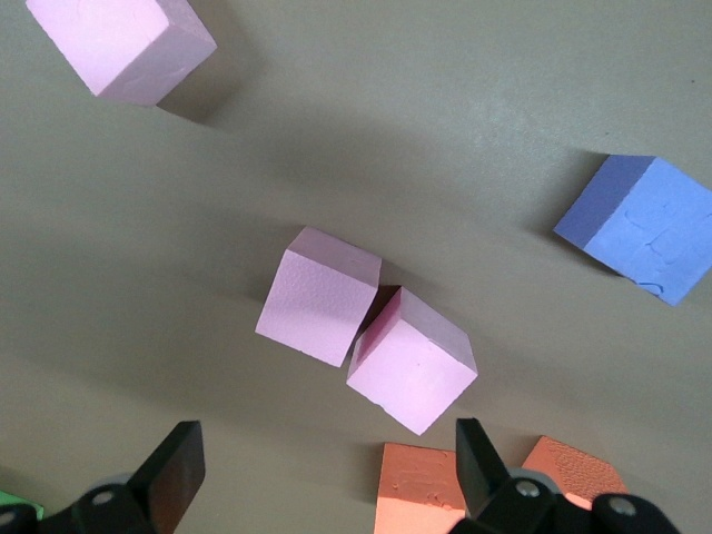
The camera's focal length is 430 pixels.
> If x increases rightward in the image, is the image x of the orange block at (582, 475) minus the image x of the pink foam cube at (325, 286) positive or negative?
positive
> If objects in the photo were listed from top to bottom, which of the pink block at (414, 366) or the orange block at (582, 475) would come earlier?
the pink block
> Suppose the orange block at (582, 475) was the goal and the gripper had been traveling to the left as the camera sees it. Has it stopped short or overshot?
overshot
